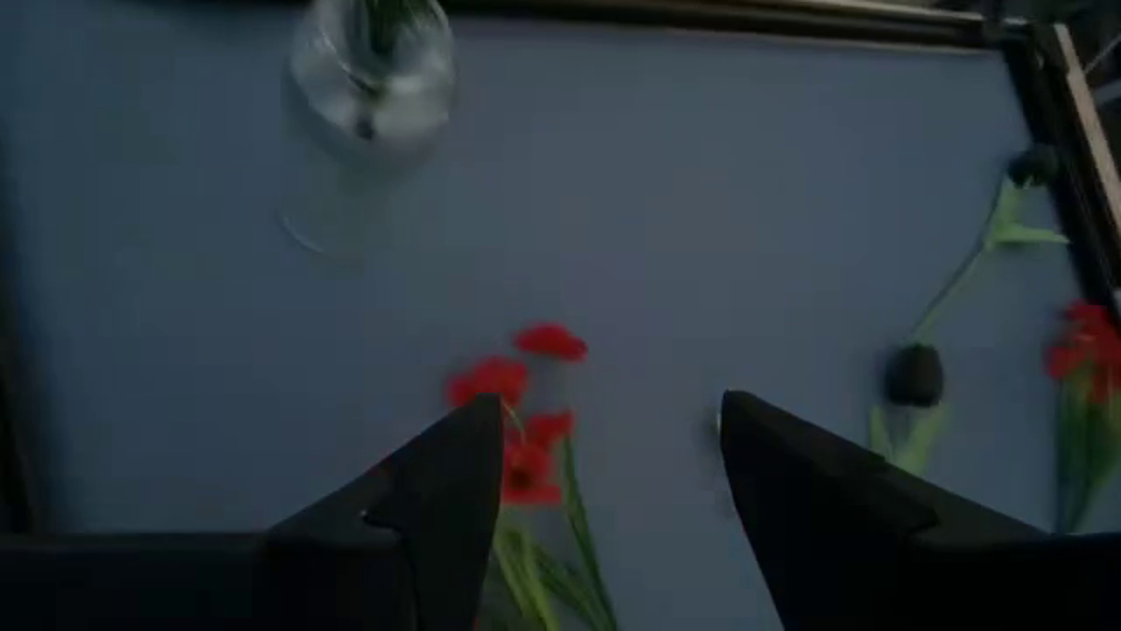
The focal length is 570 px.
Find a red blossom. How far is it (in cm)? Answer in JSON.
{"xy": [547, 340], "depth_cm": 30.7}
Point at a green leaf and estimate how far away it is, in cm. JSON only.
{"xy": [913, 454], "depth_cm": 39.4}
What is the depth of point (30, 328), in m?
0.214
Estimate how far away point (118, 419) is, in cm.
22.1
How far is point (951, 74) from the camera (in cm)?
55.3
